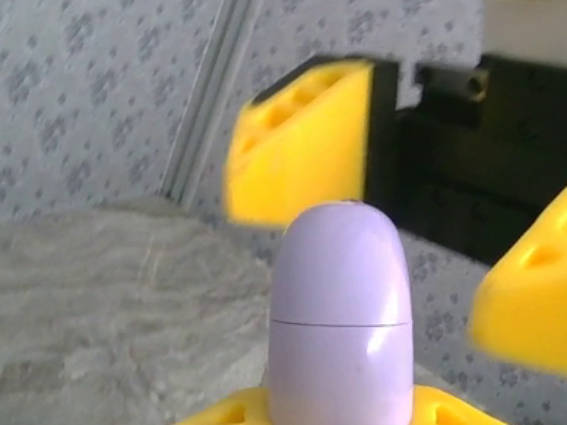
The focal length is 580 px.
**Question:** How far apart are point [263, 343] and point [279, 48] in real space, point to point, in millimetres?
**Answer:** ~444 millimetres

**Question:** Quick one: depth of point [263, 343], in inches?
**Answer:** ~26.2 inches

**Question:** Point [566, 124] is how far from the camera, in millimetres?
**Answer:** ~156 millimetres

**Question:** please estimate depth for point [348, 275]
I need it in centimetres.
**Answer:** ~7.6 centimetres

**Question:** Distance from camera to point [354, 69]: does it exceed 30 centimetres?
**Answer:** No

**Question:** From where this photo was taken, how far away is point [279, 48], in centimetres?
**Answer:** ~86.3 centimetres

